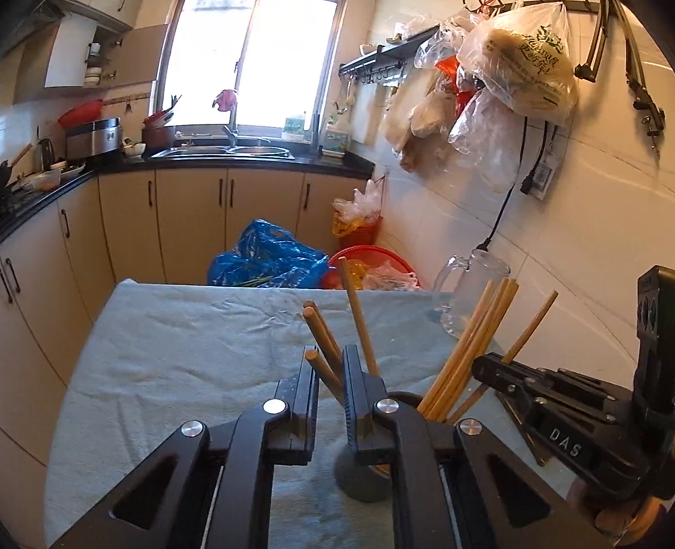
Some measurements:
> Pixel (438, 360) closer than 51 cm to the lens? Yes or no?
yes
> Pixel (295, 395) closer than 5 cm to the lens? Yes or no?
no
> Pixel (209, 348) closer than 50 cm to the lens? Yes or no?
yes
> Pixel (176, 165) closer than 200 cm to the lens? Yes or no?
yes
